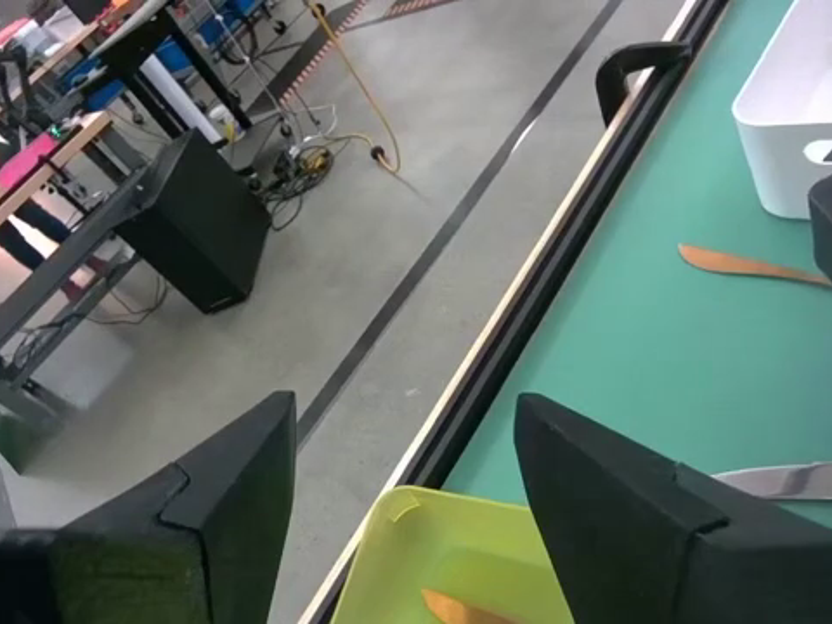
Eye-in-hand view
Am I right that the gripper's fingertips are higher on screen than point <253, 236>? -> no
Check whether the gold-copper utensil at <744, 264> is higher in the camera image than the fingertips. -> yes
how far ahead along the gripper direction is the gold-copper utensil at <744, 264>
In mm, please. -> 241 millimetres
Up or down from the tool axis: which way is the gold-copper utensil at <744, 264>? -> down
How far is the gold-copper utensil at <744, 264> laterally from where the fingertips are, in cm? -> 23.0 centimetres right
